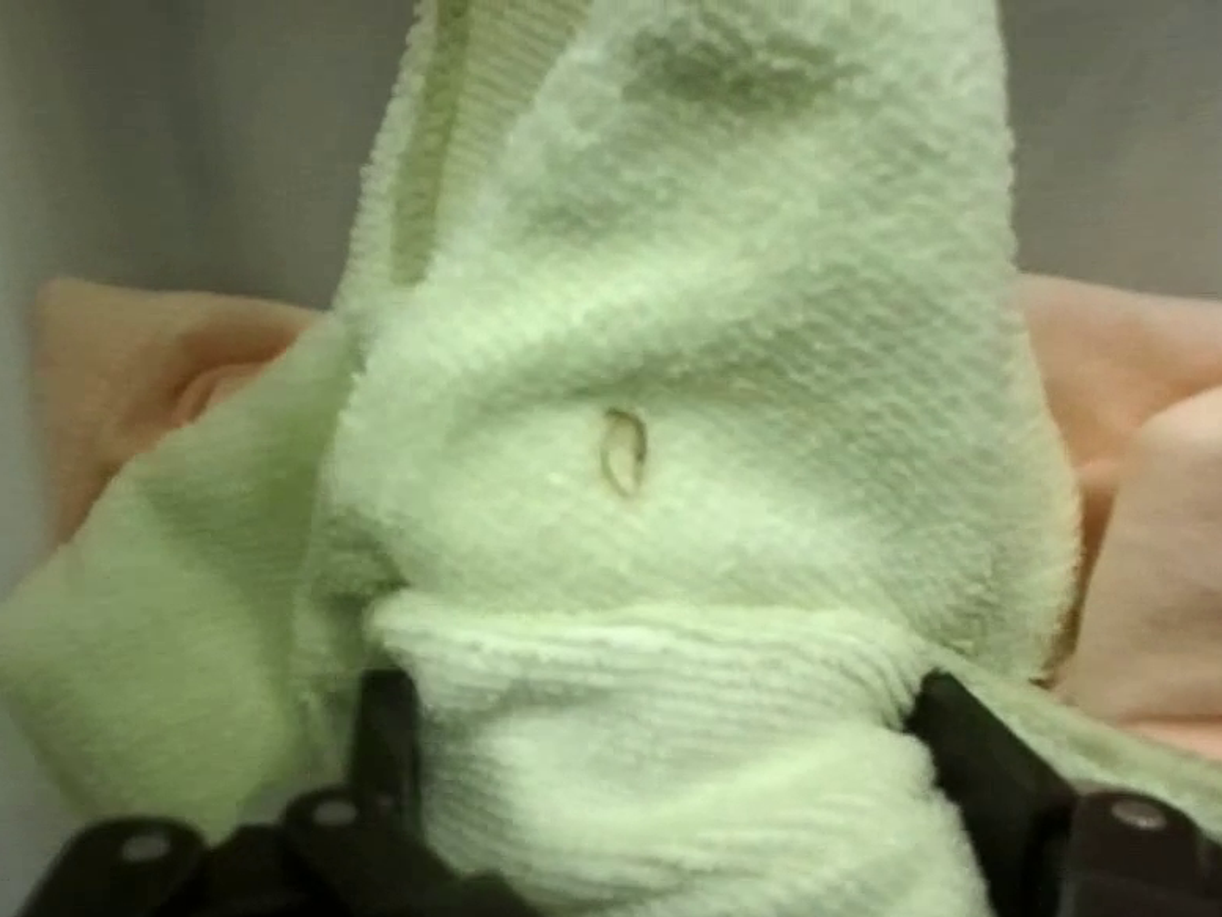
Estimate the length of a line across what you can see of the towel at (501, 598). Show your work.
Physical size ~ 14.9 cm
Opposite edges: (71, 795), (1030, 358)
Size in pixels = sqrt((1030 - 71)**2 + (795 - 358)**2) = 1054 px
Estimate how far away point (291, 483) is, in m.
0.165
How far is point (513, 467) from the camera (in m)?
0.142
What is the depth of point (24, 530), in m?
0.181
